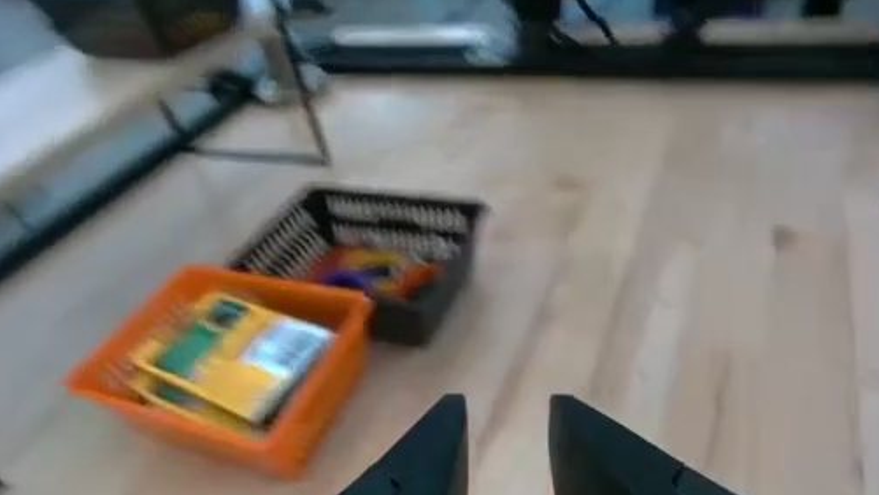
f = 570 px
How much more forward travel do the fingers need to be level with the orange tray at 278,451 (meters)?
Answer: 0.152 meters
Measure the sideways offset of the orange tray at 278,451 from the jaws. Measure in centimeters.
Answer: 9.9 centimeters to the left
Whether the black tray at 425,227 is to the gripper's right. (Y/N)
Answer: N
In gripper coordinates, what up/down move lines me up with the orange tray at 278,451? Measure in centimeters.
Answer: 11.0 centimeters down
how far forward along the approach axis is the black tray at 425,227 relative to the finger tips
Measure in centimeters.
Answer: 32.2 centimeters
